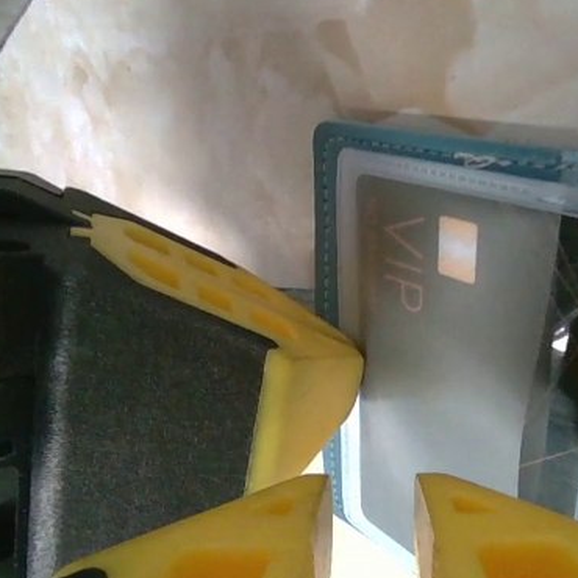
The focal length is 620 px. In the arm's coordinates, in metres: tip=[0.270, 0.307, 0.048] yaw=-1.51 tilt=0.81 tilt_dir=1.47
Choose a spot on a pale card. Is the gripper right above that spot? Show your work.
Pale card: pixel (449, 342)
Where the gripper would land: (486, 427)
Error right in the image ≈ -0.010 m
Error up in the image ≈ 0.014 m
Image right, in the arm's axes = (cos(yaw), sin(yaw)) = (cos(-1.51), sin(-1.51)) = (0.061, -0.998)
Image up, in the arm's axes = (-sin(yaw), cos(yaw)) = (0.998, 0.061)
Move = error right × image right + error up × image up = -0.010 × (0.061, -0.998) + 0.014 × (0.998, 0.061) = (0.013, 0.011) m
Target = tip + move = (0.270, 0.307) + (0.013, 0.011) = (0.283, 0.318) m
Length of the move = √(0.013² + 0.011²) = 0.017 m
Lined up (within 0.02 m)? 0.017 < 0.02, so yes
